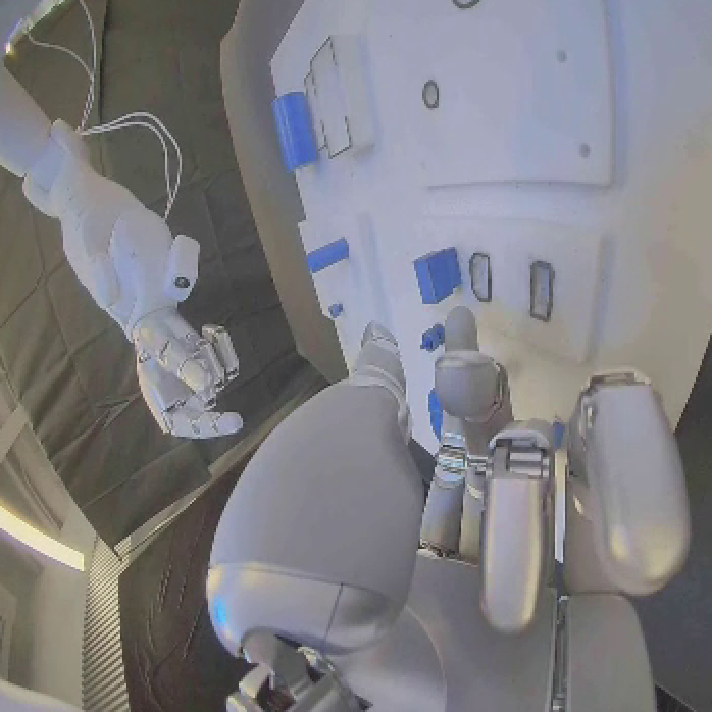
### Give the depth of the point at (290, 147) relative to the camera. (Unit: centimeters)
I'd estimate 24.2cm.

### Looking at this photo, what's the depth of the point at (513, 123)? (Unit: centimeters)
It's about 9.2cm away.

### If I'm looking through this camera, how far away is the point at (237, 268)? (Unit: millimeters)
It's 1100mm away.

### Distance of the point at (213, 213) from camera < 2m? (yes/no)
Yes

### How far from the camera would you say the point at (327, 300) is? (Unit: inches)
Somewhere near 14.1in.

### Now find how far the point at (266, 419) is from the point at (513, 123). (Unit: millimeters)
It comes to 1463mm.

